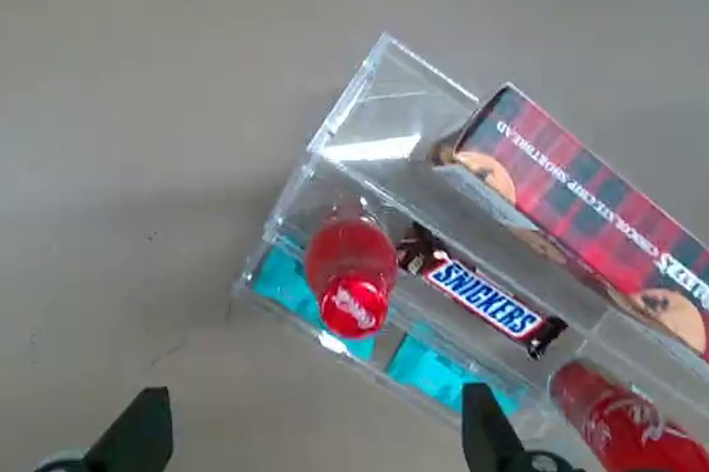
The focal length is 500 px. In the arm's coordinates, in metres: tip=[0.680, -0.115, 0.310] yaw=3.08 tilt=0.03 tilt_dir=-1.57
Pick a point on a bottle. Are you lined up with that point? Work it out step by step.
Bottle: pixel (622, 426)
Where the gripper would land: (341, 245)
Error right in the image ≈ 0.174 m
Error up in the image ≈ -0.087 m
Image right, in the arm's axes = (cos(yaw), sin(yaw)) = (cos(3.08), sin(3.08)) = (-0.998, 0.062)
Image up, in the arm's axes = (-sin(yaw), cos(yaw)) = (-0.062, -0.998)
Move = error right × image right + error up × image up = 0.174 × (-0.998, 0.062) + (-0.087) × (-0.062, -0.998) = (-0.168, 0.098) m
New position = tip + move = (0.680, -0.115) + (-0.168, 0.098) = (0.512, -0.017) m
Length of the move = √((-0.168)² + 0.098²) = 0.194 m
Lined up (within 0.02 m)? 0.194 ≥ 0.02, so no
